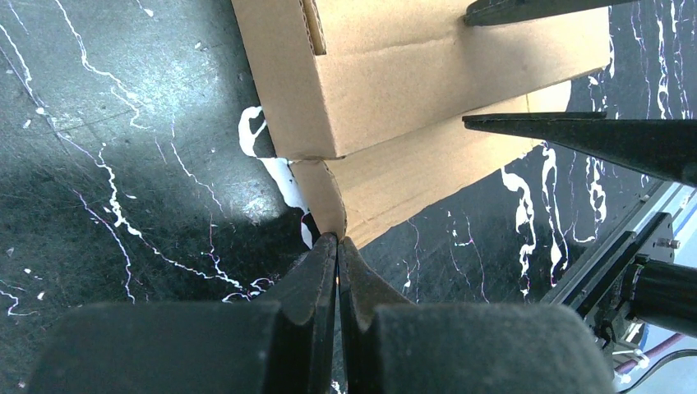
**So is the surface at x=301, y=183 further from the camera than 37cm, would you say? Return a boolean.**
false

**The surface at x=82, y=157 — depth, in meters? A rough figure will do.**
0.12

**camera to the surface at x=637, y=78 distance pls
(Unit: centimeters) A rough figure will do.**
33

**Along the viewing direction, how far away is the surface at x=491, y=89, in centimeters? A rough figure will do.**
15

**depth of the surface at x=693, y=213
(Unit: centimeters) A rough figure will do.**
44

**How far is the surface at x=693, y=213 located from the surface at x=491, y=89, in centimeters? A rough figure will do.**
49

